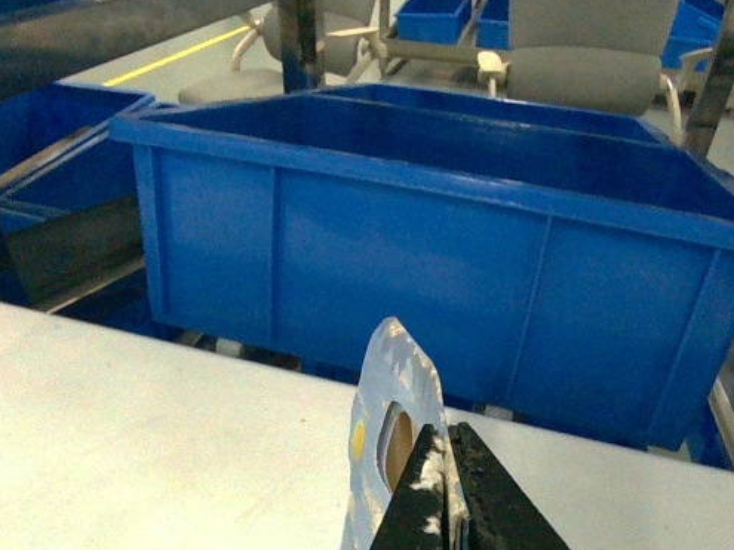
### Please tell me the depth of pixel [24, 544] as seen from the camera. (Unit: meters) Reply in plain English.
From where the picture was taken, pixel [24, 544] is about 0.288 meters away.

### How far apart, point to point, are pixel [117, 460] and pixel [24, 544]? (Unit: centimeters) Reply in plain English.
The distance separating pixel [117, 460] and pixel [24, 544] is roughly 6.1 centimeters.

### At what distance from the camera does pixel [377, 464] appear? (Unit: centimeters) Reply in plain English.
From where the picture was taken, pixel [377, 464] is about 12.8 centimeters away.

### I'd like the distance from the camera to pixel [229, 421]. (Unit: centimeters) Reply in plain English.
Seen from the camera, pixel [229, 421] lies at a depth of 36.1 centimeters.

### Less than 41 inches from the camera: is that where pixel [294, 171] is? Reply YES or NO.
YES.

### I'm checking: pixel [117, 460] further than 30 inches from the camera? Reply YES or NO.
NO.

